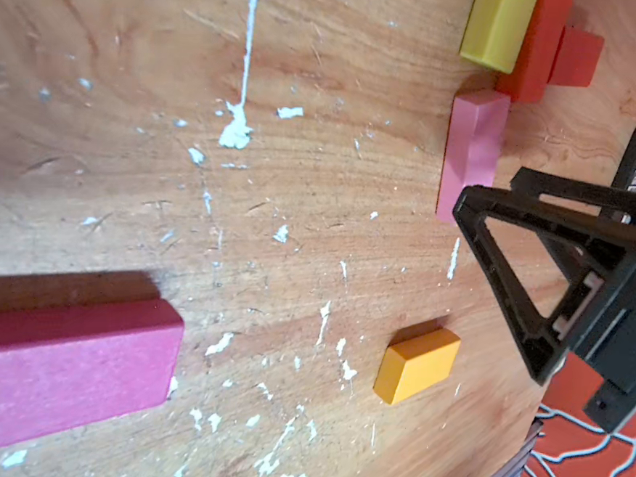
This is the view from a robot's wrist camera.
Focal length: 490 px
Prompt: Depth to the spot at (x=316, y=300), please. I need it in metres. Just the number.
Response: 0.214

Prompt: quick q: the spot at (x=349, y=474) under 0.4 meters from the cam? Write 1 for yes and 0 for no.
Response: 1

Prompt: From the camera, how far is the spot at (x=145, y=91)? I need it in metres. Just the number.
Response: 0.135

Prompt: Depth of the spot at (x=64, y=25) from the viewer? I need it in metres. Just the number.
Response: 0.119

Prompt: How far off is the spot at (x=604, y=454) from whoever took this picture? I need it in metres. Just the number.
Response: 0.628

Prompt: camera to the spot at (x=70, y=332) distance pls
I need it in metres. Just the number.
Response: 0.135

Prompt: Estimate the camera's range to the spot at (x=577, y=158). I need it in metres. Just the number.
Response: 0.358

